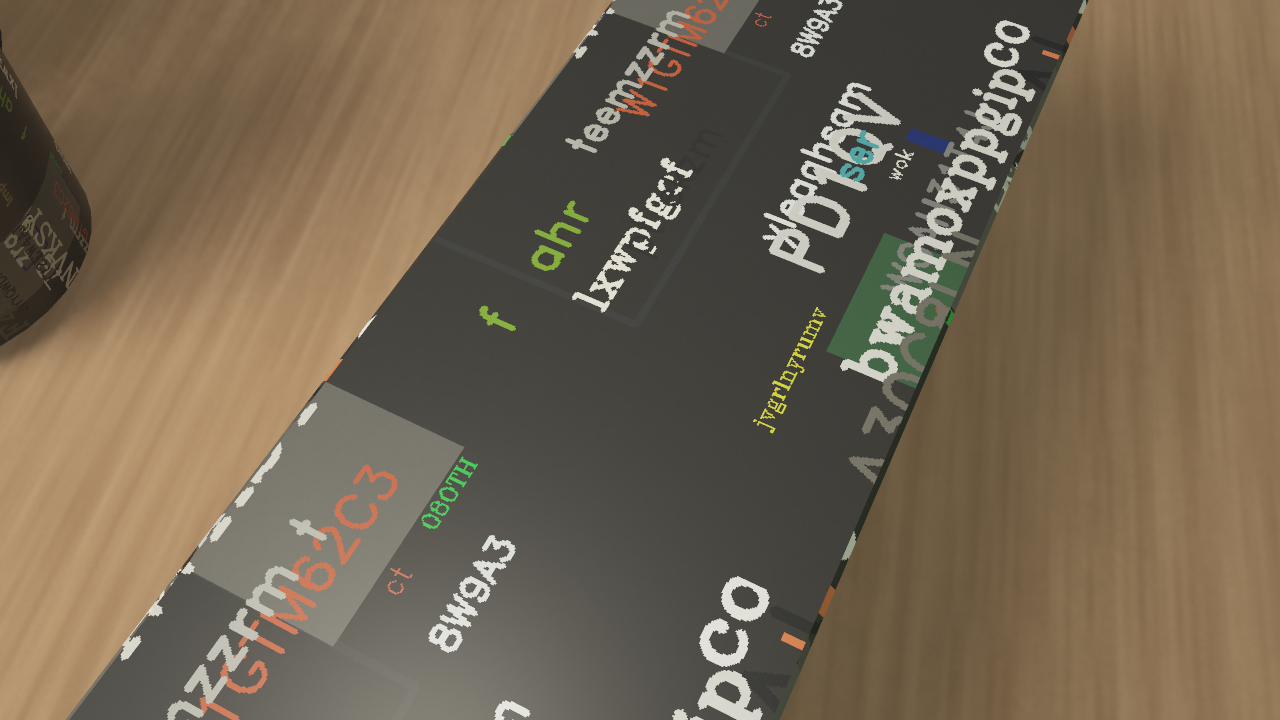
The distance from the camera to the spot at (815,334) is 0.163 m.
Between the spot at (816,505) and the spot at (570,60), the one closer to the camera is the spot at (816,505).
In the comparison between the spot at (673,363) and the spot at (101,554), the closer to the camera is the spot at (673,363).
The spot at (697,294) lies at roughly 0.167 m from the camera.
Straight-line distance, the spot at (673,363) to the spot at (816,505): 0.028 m.
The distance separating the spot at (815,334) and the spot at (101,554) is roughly 0.144 m.
